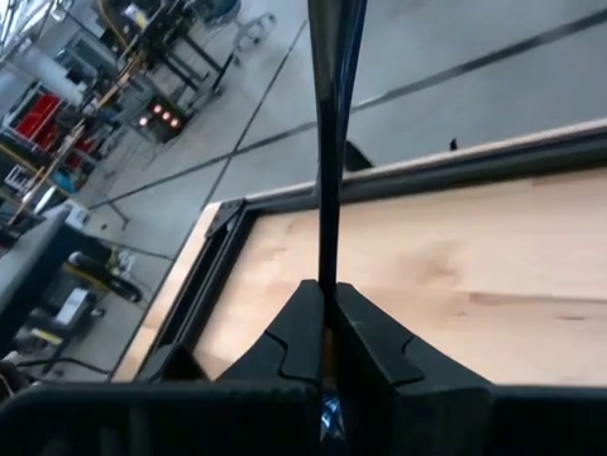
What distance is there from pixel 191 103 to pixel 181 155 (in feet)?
2.855

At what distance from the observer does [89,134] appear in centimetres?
467.6

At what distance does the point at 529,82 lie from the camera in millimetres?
1646

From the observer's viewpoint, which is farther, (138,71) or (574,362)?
(138,71)

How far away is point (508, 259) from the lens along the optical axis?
28.8 centimetres

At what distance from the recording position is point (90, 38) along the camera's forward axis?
4.318m

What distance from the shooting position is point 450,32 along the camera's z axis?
88.33 inches

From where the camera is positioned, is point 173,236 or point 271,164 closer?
point 271,164

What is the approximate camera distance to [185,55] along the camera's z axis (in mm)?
4667

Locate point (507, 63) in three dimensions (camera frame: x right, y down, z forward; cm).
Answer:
(87.8, -70.5, 179.7)

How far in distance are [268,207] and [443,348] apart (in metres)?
0.308

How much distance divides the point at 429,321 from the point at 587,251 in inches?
4.27

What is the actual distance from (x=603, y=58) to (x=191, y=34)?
169.81 inches

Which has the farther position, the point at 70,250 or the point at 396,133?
the point at 396,133

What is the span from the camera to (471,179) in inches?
13.50

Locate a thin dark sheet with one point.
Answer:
(330,152)

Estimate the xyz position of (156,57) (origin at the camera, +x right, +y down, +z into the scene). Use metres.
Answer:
(-1.601, -1.844, 4.411)

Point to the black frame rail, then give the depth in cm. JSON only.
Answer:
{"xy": [429, 171], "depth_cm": 36.7}

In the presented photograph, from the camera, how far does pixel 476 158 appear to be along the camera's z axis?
0.336 m
